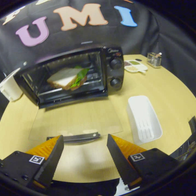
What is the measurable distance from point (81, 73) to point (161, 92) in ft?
1.136

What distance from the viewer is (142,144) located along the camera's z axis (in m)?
0.178

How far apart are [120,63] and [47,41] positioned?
2.085 ft

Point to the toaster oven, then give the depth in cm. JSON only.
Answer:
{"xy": [72, 75], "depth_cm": 26.9}

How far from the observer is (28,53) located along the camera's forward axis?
1.578 feet

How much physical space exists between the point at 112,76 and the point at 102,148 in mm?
229

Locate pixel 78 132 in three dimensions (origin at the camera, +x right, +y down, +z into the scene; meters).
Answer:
(-0.053, 0.109, 0.227)

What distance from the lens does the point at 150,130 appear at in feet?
0.649

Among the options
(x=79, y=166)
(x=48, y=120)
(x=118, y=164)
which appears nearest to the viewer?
(x=118, y=164)

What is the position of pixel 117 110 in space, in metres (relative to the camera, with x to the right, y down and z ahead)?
(0.062, 0.043, 0.275)

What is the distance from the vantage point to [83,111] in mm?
281

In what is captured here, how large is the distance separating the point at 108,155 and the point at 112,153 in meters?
0.096

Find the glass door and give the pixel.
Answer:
[75,123]

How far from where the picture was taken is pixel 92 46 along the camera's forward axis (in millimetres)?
207

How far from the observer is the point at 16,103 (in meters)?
0.362

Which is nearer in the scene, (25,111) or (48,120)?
(48,120)

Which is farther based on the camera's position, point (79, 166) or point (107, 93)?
point (107, 93)

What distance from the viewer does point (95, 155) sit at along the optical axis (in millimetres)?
172

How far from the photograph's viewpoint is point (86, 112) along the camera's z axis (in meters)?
0.278

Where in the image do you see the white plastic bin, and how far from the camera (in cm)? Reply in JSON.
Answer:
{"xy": [143, 119], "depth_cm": 22.6}
